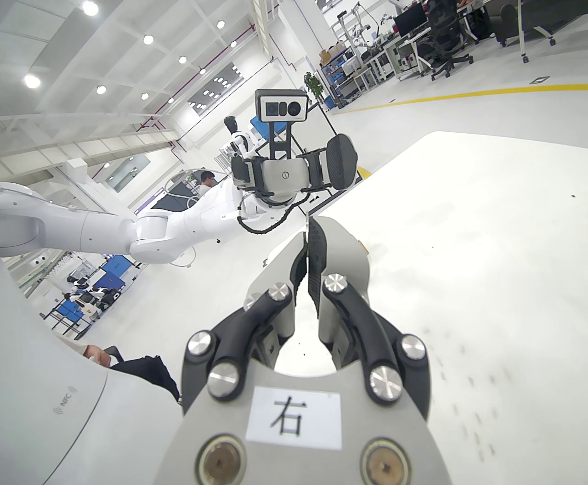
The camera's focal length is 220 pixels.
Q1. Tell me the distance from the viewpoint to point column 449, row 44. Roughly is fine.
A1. I'd estimate 323 centimetres.

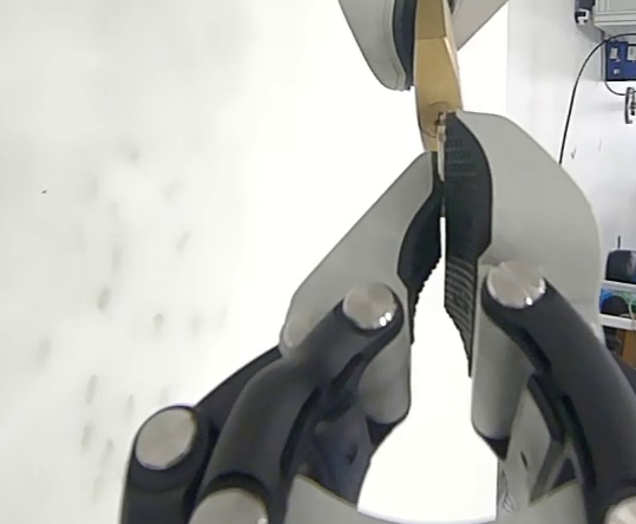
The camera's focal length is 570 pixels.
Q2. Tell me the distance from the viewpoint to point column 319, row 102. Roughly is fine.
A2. I'd estimate 26 centimetres.

